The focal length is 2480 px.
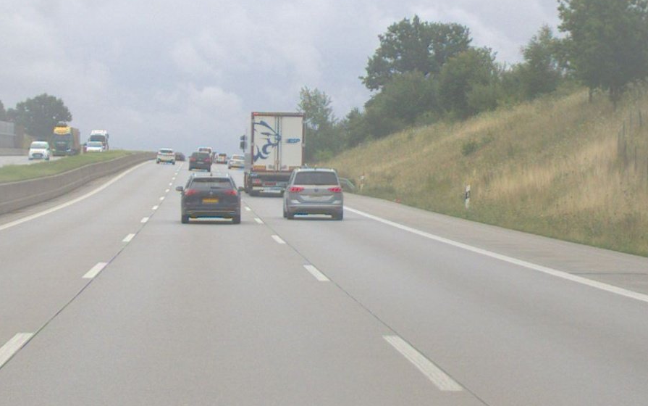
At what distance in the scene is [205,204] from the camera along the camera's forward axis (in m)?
69.2

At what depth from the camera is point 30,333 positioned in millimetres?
23606

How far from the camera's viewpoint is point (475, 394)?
1774 centimetres

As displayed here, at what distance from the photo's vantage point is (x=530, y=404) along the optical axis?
17.0 m

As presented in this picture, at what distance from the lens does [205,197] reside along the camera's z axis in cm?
6947
